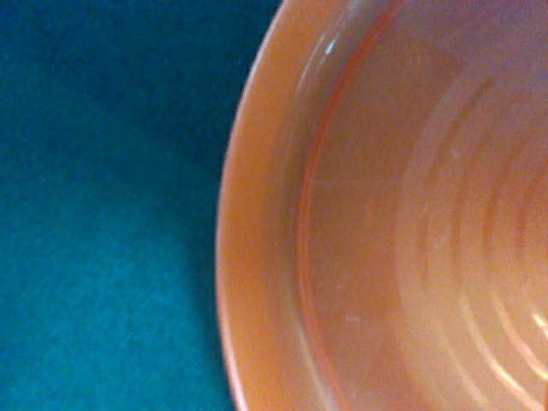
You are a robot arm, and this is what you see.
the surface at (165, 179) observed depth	4.7 in
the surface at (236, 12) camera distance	4.7 in
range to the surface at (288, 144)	4.5 in
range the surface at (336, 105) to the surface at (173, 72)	1.5 in
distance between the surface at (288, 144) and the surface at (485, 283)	2.1 in
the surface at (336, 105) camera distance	4.6 in
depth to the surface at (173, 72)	4.7 in
